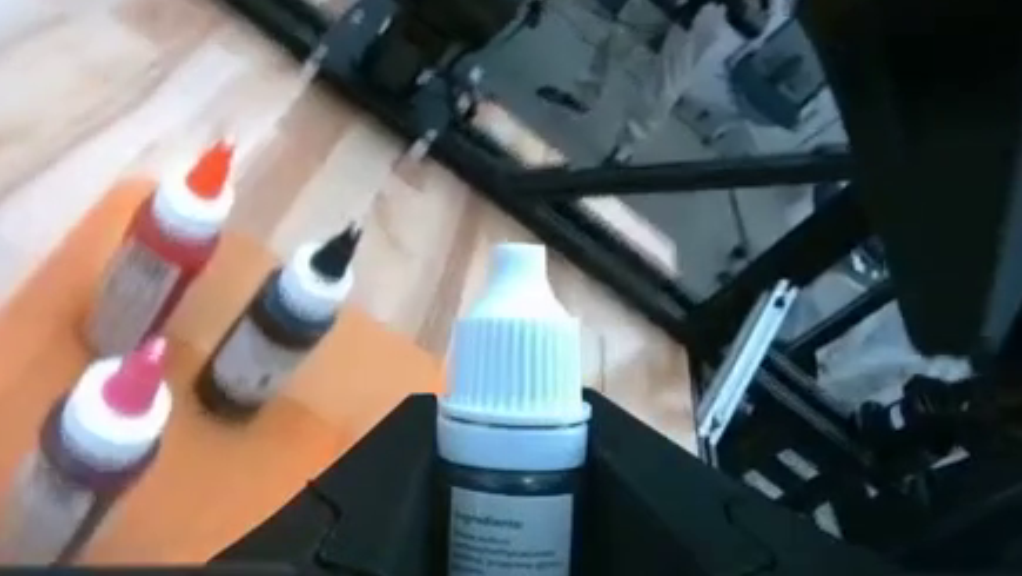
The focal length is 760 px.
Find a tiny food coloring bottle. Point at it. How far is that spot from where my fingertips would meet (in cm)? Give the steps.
Where the fingertips would meet: pixel (508, 430), depth ~ 11.0 cm
Tiny food coloring bottle: pixel (513, 410), depth ~ 8.5 cm
Forward = object depth - fingertip depth = 8.5 - 11.0 = -2.5 cm
Right of the fingertips ~ -0.2 cm
Down from the fingertips ~ -0.6 cm
Total distance = sqrt(forward**2 + right**2 + down**2) = sqrt((-2.5)**2 + (-0.2)**2 + (-0.6)**2) = 2.6 cm
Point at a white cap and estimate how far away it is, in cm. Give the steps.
Location: (513, 358)
Edge pixels: (454, 333), (579, 333)
Apparent size = 579 - 454 = 125 px
Actual size ~ 1.5 cm
Distance = focal length * actual size / apparent size = 760 * 1.5 / 125 = 9.1 cm
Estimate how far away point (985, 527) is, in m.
2.128
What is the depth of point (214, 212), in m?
0.300
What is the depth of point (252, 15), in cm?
61.3
